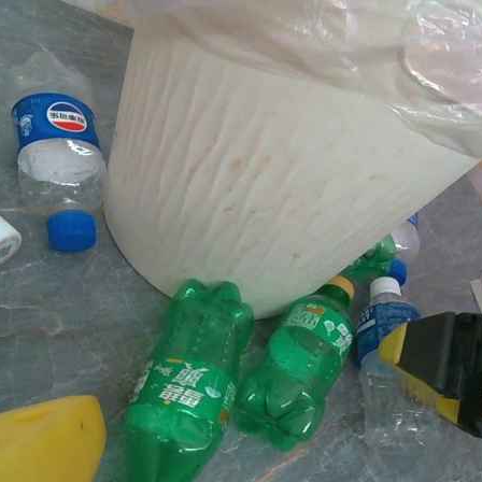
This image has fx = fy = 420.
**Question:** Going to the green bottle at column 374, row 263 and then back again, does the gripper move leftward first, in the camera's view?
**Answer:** No.

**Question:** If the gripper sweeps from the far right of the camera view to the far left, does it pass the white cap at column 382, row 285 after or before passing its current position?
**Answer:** Before.

